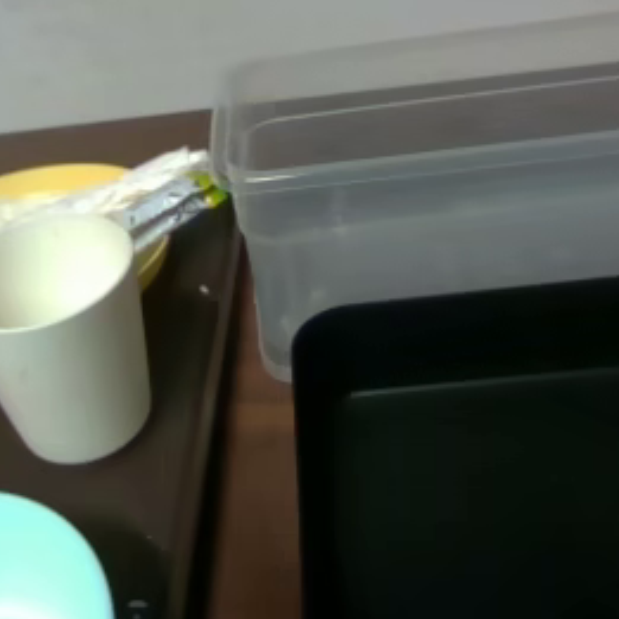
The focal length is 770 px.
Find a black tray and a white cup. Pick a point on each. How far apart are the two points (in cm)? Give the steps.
Black tray: pixel (482, 397), depth ≈ 31.7 cm
White cup: pixel (39, 290), depth ≈ 33.0 cm
Offset across the image ≈ 19.1 cm
Depth offset = 33.0 − 31.7 = 1.3 cm
Distance = √(offset across the image² + depth offset²) = √(19.1² + 1.3²) = 19.1 cm
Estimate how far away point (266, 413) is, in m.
0.328
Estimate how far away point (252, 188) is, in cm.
29.4
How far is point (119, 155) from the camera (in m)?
0.576
